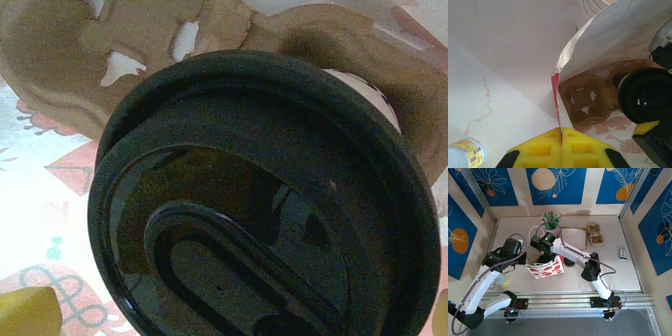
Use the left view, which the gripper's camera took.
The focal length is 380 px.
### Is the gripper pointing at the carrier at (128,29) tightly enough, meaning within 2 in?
Nope

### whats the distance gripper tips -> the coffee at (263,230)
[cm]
2.2 cm

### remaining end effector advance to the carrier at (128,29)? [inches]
5.8 in

